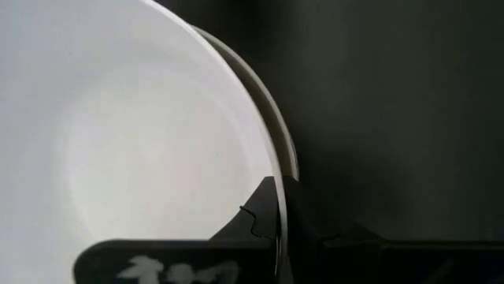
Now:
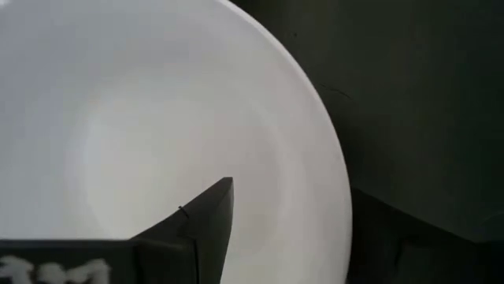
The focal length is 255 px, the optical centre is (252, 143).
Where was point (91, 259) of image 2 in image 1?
on the gripper
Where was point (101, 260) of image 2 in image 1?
on the gripper
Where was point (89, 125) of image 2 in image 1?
[109, 186]
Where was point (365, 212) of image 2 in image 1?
on the gripper
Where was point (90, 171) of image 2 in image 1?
[103, 227]
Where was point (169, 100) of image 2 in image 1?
[180, 174]
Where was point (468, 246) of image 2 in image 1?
on the gripper
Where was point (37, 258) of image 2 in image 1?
on the gripper
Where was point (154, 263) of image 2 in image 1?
on the gripper
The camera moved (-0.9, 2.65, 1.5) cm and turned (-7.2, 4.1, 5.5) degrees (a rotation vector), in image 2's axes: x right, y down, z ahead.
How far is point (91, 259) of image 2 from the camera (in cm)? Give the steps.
In image 1: it moves with the camera, so can't triangulate
Depth by eye ≈ 3.5 cm
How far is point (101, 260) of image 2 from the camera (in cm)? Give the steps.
In image 1: it moves with the camera, so can't triangulate
Depth by eye ≈ 3.5 cm
